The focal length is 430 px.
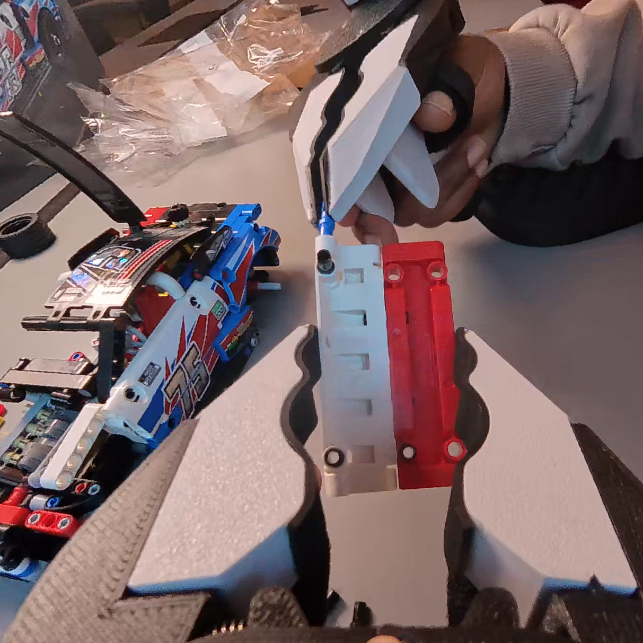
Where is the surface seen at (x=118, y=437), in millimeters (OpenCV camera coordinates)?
(-99, 61, 229)

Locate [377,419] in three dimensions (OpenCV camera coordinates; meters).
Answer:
(0.020, 0.034, 0.141)

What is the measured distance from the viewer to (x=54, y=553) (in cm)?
19.9

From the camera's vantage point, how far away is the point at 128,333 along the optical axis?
0.231m

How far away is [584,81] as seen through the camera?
0.794 feet

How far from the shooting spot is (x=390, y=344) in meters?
0.149

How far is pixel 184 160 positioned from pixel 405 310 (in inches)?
18.33

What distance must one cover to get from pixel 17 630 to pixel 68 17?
2.424ft

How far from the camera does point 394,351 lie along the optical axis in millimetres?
148

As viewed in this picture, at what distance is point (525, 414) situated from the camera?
0.285ft

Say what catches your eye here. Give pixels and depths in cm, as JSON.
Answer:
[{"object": "grey table", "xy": [594, 358], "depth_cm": 20.5}, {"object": "half-built race car", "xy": [142, 358], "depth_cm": 22.4}, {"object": "black pin", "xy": [324, 260], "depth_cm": 15.3}, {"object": "small blue pin", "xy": [325, 223], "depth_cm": 16.1}]

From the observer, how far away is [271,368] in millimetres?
112

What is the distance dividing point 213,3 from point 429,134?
3.977ft

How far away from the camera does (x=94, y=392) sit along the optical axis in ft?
0.709
